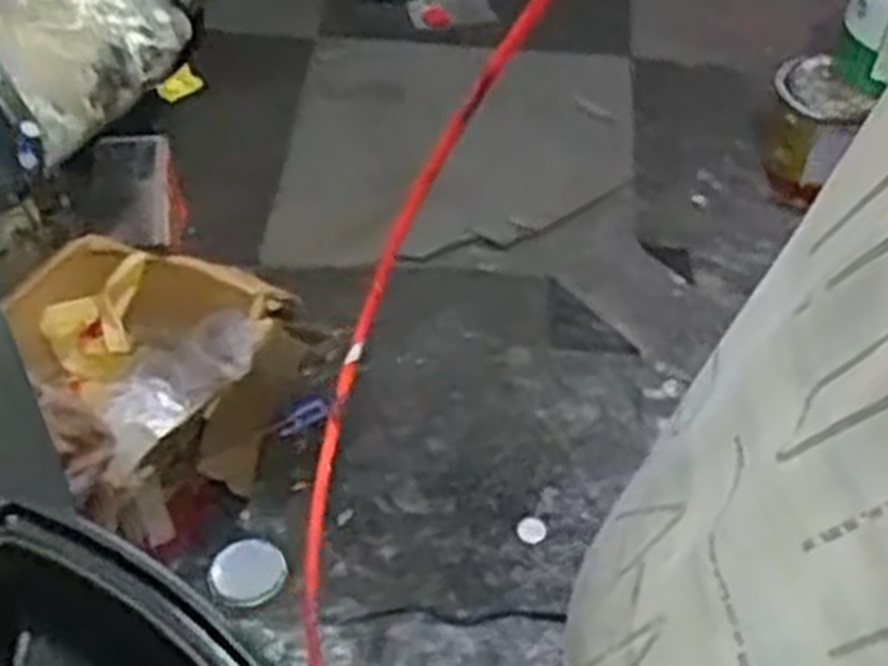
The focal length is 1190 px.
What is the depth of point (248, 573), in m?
1.517
